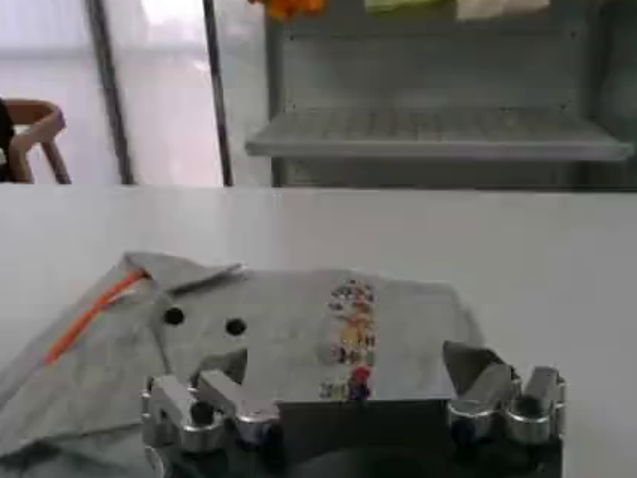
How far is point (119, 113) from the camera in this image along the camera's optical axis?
1.936 metres

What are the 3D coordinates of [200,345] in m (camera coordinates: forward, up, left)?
(0.350, -0.075, 0.083)

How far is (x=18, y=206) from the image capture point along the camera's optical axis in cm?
66.5

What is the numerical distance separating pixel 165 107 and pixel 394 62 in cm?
90.6

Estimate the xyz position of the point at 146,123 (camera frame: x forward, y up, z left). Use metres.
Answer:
(1.939, 0.441, 0.660)

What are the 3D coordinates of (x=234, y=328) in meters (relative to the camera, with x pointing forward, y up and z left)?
(0.377, -0.068, 0.063)

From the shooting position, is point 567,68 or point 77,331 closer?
point 77,331

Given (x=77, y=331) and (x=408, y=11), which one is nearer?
(x=77, y=331)

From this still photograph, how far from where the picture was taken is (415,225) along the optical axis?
555 mm

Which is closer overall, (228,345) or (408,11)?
(228,345)

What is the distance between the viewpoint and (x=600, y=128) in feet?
4.107

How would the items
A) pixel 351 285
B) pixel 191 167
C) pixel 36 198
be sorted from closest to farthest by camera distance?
1. pixel 351 285
2. pixel 36 198
3. pixel 191 167

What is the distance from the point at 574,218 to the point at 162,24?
1656mm

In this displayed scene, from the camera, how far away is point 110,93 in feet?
6.248

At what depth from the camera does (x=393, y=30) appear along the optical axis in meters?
1.436

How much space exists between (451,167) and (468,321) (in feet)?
3.983

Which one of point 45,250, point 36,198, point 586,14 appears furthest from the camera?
point 586,14

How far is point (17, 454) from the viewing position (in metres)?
0.268

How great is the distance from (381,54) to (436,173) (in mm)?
389

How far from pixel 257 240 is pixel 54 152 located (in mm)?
1420

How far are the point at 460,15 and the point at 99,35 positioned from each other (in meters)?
1.373

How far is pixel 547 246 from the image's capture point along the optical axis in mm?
491

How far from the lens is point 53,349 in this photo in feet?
1.047
